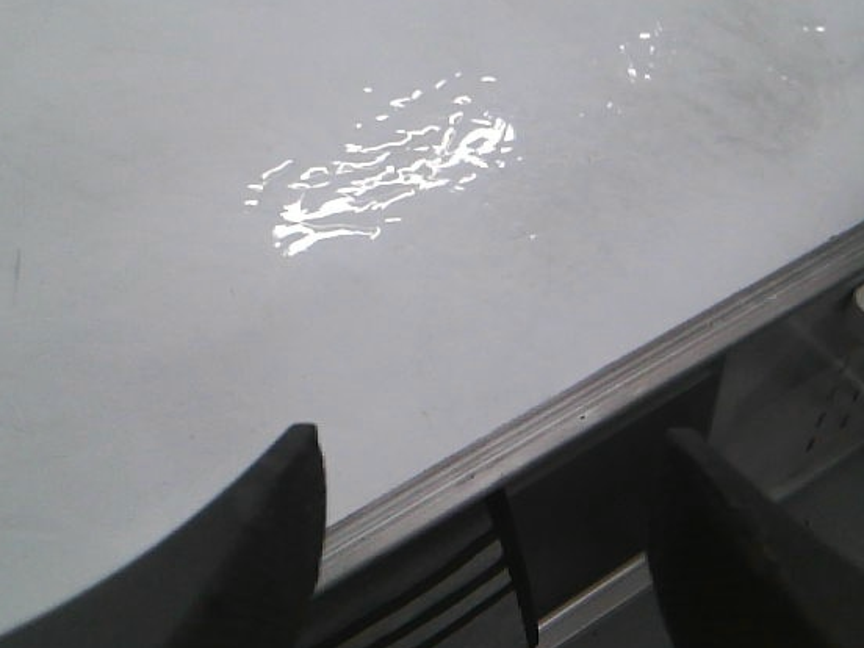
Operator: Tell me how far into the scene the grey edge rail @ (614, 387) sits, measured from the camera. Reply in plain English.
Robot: It's about 31.1 cm away.
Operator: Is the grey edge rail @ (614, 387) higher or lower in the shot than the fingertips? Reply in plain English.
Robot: In the shot, the grey edge rail @ (614, 387) appears higher than the fingertips.
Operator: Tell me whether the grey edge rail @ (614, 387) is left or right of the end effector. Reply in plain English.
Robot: Right, I think.
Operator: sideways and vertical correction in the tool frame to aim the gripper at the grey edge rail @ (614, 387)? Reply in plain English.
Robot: Go 5.3 cm to the right and 8.4 cm down.
